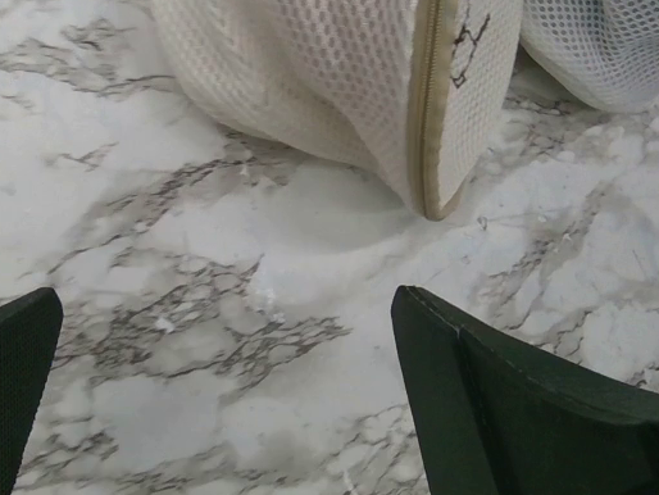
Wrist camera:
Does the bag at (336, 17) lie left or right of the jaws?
Right.
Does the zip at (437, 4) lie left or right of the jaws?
Right.
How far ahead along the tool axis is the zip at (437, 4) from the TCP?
Approx. 8.4 cm.
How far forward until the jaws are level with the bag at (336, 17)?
Approx. 10.3 cm.
